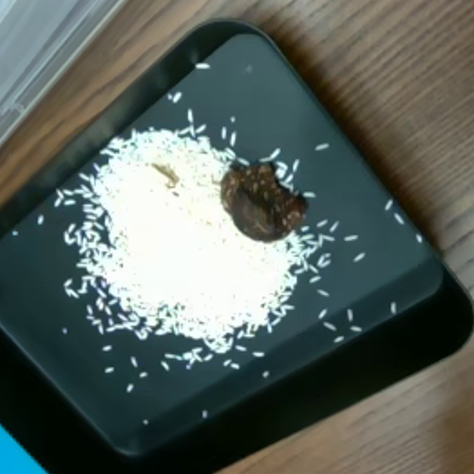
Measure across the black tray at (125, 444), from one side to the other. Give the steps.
Physical size ≈ 19.7 cm
Edges: (61, 152), (303, 426)
Size in pixels = √((303 - 61)² + (426 - 152)²) = 366 px
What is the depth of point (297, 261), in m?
0.312
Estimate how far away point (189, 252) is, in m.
0.323
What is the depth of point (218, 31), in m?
0.278
